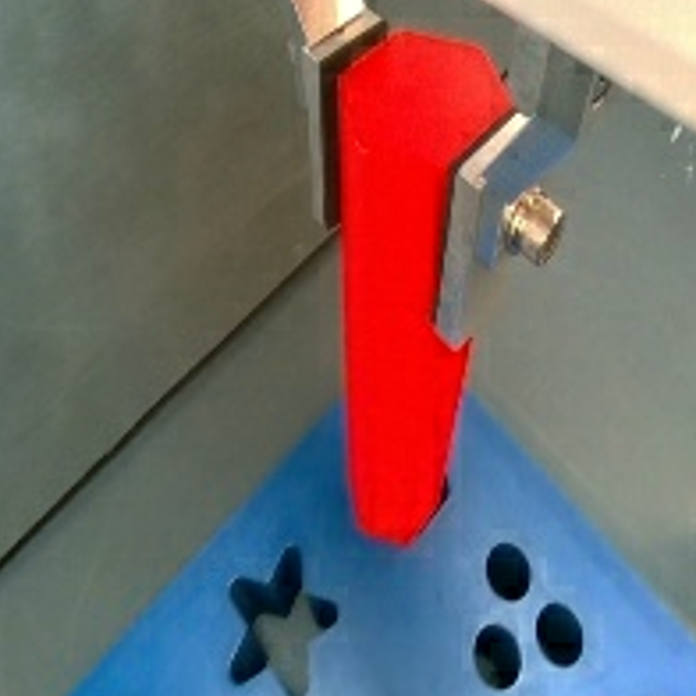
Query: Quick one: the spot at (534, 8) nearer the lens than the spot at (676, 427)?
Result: yes
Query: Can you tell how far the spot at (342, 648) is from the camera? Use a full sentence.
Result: Measured from the camera, the spot at (342, 648) is 8.7 inches away.
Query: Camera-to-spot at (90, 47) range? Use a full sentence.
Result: Seen from the camera, the spot at (90, 47) lies at a depth of 11.6 inches.
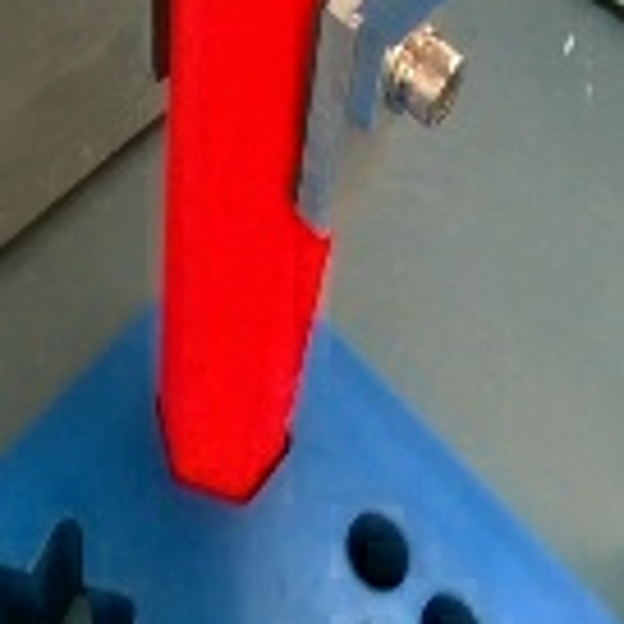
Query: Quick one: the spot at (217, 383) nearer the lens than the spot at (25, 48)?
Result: yes
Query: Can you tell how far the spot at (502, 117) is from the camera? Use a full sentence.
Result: Measured from the camera, the spot at (502, 117) is 15.7 inches away.
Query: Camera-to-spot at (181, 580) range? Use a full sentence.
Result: Seen from the camera, the spot at (181, 580) lies at a depth of 8.2 inches.
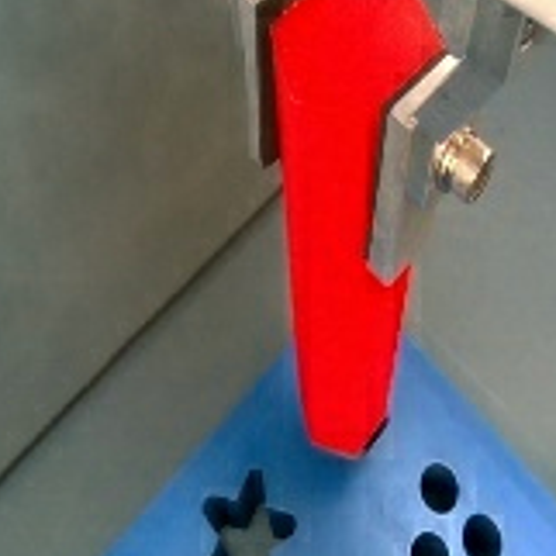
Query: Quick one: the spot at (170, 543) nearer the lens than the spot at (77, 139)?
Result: yes
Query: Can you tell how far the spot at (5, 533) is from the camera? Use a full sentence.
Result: Measured from the camera, the spot at (5, 533) is 12.5 inches away.
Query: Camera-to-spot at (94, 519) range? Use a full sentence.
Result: Seen from the camera, the spot at (94, 519) lies at a depth of 12.5 inches.
